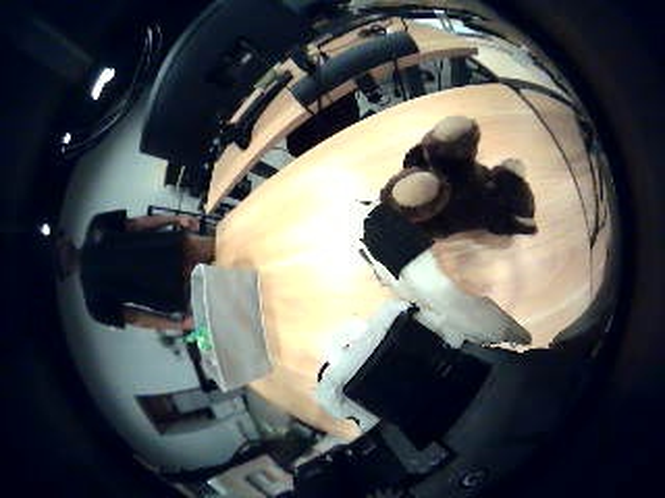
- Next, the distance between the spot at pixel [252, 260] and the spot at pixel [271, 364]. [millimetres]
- 325 millimetres
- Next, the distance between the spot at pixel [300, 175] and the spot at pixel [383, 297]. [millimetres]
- 338 millimetres
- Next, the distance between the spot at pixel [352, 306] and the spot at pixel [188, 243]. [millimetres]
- 817 millimetres
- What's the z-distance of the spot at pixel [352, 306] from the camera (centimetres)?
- 26.5 centimetres
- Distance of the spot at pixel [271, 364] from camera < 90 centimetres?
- Yes
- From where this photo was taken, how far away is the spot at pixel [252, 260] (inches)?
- 18.3 inches
